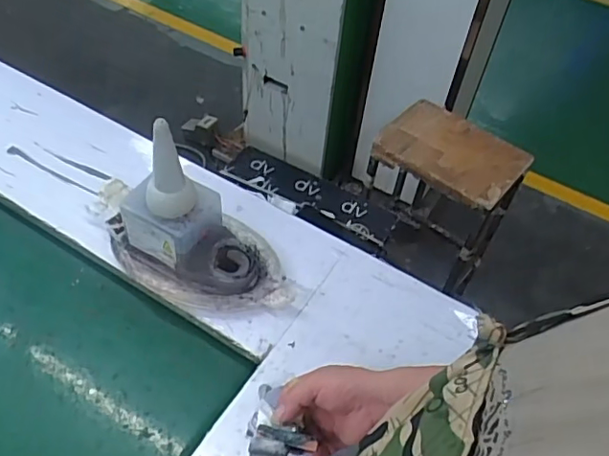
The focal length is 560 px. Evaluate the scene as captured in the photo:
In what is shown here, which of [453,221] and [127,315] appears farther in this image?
[453,221]

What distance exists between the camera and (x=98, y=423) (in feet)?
2.53

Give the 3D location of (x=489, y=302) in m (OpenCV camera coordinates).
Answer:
(0.618, 0.247, 1.856)

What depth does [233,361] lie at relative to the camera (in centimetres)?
83.7

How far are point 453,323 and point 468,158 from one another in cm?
61.5

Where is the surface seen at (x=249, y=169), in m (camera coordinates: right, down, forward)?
(-0.120, -0.128, 1.214)

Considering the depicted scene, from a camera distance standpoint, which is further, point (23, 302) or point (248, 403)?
point (23, 302)

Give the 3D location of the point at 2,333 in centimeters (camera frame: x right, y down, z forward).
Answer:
(-45.2, 15.8, 83.3)

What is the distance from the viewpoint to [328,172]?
2008 millimetres

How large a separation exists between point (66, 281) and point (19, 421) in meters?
0.25

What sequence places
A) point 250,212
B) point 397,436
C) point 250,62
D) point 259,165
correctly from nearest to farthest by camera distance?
point 397,436, point 250,212, point 259,165, point 250,62

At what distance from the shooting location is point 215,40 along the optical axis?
278.4 cm

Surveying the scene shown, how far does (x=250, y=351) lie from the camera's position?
0.81 metres

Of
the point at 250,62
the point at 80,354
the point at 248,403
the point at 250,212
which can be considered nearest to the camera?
the point at 248,403

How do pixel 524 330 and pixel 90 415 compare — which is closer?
pixel 524 330

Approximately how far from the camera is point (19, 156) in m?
1.02

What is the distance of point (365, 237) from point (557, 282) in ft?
3.71

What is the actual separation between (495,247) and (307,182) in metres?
1.08

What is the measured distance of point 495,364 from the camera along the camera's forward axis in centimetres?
33.6

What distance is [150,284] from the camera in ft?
2.79

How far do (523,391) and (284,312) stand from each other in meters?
0.58

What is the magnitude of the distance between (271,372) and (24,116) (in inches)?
28.61

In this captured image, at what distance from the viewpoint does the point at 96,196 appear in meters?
0.93
